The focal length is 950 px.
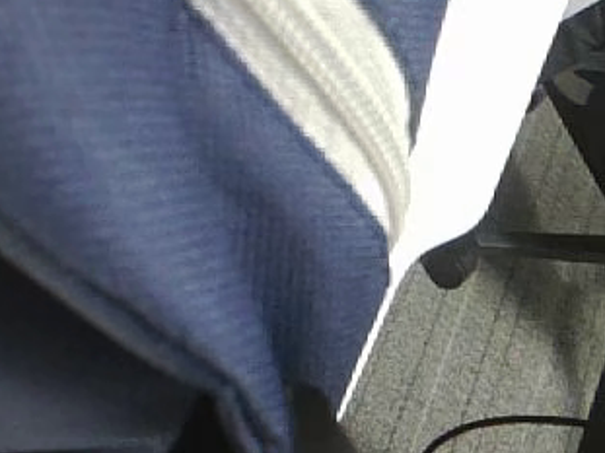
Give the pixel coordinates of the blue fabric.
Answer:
[113,189]

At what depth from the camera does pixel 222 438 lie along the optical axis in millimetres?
102

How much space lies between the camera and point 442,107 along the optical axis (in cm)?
36.2

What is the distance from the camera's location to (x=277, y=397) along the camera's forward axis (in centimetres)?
10.1

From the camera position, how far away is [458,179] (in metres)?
0.36
